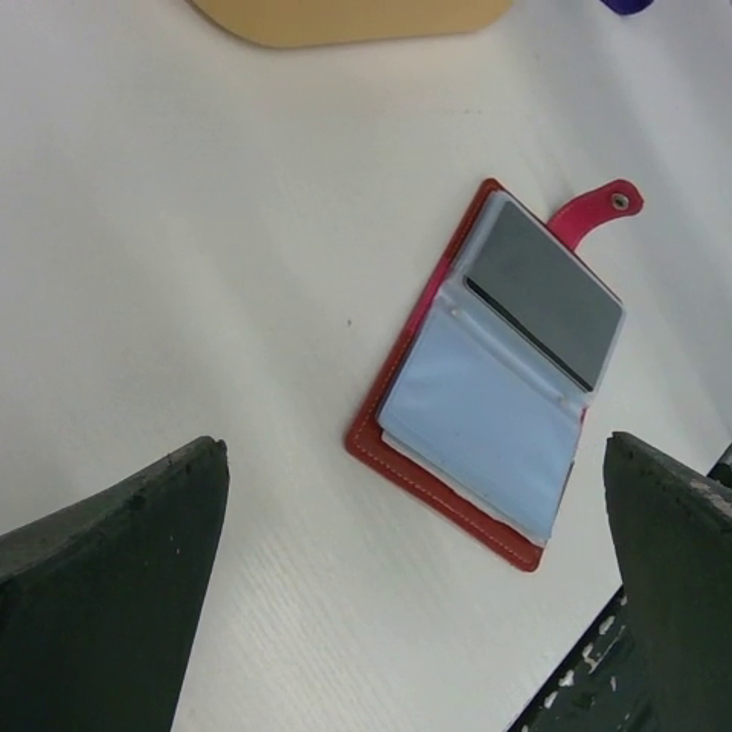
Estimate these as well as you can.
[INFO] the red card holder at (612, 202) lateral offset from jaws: Right 0.099 m
